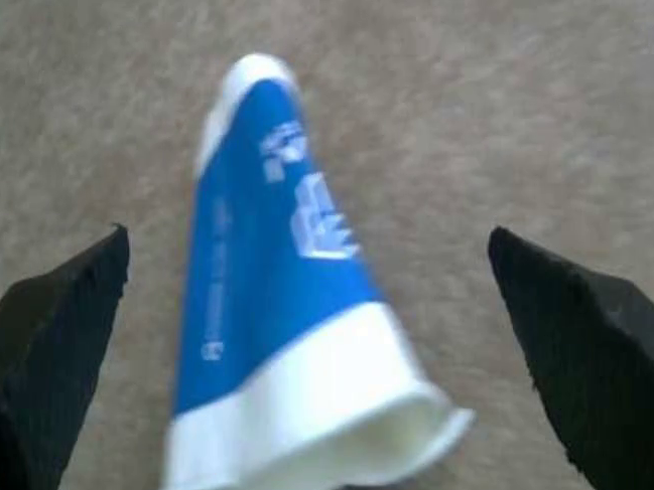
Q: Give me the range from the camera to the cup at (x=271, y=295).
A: Approximately 14.7 centimetres.
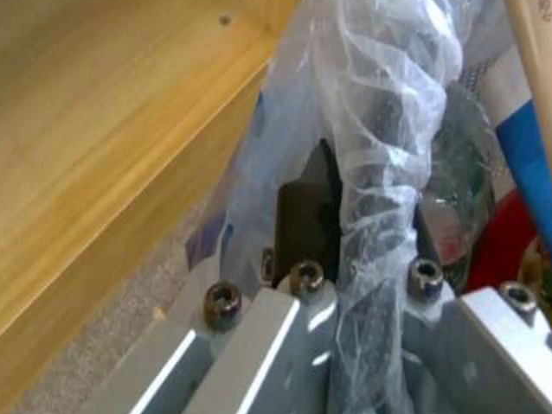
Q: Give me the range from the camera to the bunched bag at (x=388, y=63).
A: Approximately 11.0 centimetres.
